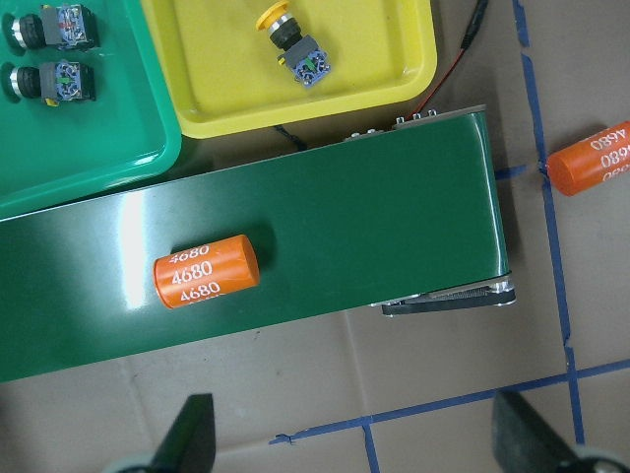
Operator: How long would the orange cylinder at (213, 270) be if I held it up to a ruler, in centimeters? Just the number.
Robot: 8.8
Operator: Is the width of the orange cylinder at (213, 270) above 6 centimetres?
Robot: No.
